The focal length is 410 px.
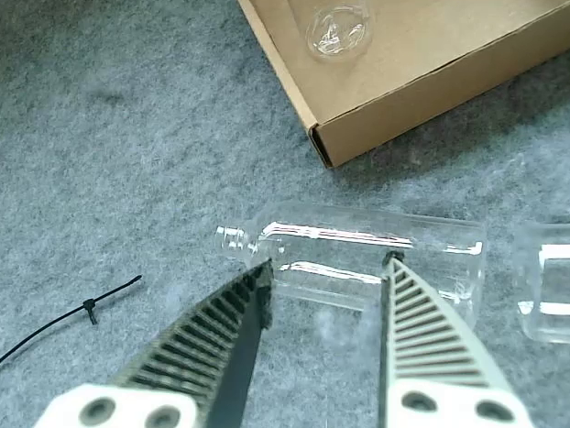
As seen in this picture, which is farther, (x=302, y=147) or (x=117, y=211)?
(x=117, y=211)

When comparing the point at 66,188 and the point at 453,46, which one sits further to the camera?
the point at 66,188

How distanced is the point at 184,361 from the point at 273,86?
180 millimetres

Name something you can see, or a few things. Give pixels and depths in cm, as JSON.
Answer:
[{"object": "uncapped bottle", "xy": [367, 260], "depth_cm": 19.1}]

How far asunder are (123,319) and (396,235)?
14.8 centimetres

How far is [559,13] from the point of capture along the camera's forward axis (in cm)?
16.0

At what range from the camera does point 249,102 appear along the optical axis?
0.784ft

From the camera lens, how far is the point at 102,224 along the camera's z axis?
24.5 centimetres

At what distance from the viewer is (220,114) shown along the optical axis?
0.797ft

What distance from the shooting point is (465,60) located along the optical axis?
0.163m

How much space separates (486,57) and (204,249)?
157 millimetres

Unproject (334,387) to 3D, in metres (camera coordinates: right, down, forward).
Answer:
(0.021, 0.075, 0.179)

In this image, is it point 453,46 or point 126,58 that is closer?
point 453,46

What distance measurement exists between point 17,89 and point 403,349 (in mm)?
338

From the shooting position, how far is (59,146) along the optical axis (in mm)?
277

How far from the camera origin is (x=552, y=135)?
18.3 cm

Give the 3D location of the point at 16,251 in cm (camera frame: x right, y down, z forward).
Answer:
(-16.8, 2.4, 25.9)

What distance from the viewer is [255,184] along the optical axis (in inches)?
8.71
